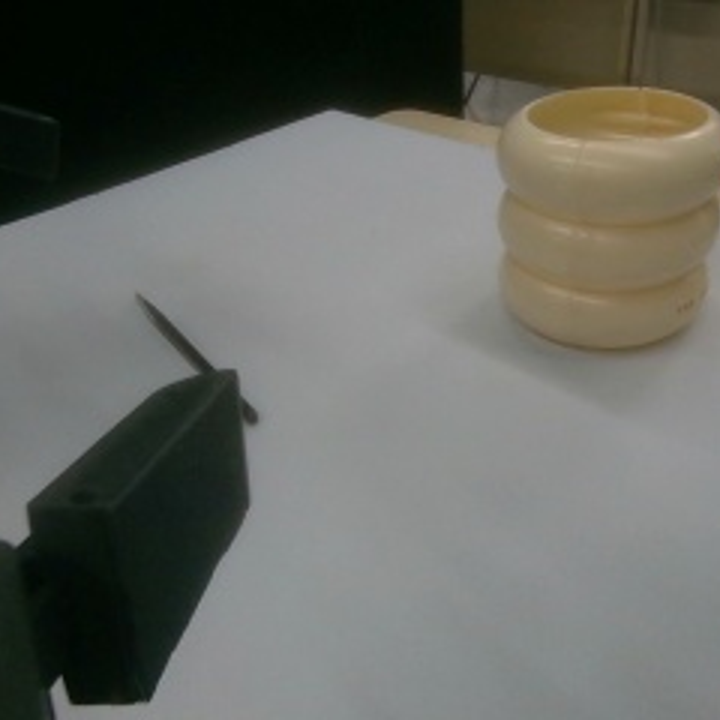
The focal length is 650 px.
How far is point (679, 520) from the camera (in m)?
0.230
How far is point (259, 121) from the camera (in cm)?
79.7
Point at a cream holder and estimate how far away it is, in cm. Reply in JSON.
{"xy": [610, 151], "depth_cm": 25.4}
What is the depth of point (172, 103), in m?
0.699
